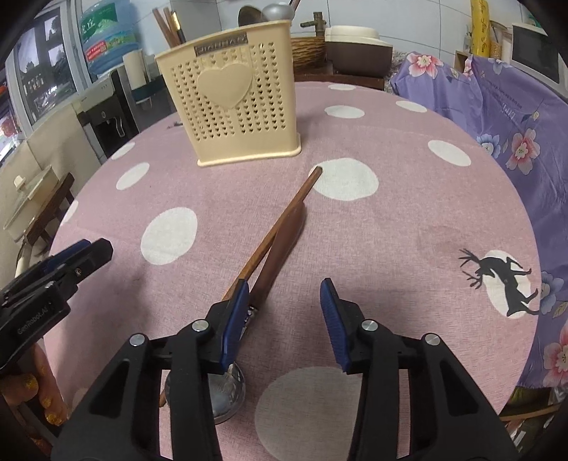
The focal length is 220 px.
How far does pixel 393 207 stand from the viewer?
178mm

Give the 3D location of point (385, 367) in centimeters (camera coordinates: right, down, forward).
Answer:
(3.2, 4.4, 5.3)

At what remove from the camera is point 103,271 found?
0.554 ft

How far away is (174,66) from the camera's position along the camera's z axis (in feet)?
0.510

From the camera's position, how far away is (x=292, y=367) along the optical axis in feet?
0.355

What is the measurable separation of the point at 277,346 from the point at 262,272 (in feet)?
0.173

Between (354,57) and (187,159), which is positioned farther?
(354,57)

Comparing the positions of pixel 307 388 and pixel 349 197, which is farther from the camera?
pixel 349 197

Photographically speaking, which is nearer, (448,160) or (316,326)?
(316,326)

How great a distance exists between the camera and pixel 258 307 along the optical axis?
0.135 meters

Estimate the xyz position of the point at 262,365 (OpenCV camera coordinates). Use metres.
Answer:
(-0.013, 0.081, 0.110)

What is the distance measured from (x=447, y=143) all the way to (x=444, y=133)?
0.151 feet

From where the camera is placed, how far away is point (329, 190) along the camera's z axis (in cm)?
20.0

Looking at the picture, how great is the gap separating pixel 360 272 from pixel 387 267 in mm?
21

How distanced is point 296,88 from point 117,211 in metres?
0.488

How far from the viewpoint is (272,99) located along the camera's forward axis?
19.5 centimetres

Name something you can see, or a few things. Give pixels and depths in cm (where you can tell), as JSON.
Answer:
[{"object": "brown chopstick", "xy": [280, 222], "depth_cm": 17.7}, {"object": "cream perforated utensil holder", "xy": [234, 103], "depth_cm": 19.6}, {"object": "wooden-handled spoon", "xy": [275, 262], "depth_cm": 15.3}, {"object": "purple floral cover", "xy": [515, 117]}]

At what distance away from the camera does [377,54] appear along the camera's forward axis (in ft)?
1.579
